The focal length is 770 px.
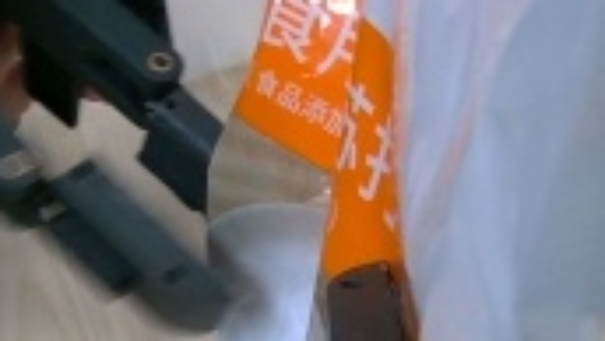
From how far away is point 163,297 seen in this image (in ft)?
0.48

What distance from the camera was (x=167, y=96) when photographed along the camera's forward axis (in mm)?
172

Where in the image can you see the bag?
[487, 110]

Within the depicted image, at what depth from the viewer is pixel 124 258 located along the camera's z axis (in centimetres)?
14.7

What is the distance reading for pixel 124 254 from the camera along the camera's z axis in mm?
147

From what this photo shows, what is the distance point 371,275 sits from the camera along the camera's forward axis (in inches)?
4.13

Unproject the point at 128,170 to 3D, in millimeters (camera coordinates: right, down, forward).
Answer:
(-65, 1, 291)

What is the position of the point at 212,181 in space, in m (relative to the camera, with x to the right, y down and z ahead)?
(-0.019, 0.003, 0.160)

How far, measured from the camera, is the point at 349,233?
0.12 metres

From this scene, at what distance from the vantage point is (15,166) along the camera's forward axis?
5.69 inches

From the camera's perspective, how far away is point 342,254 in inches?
4.69
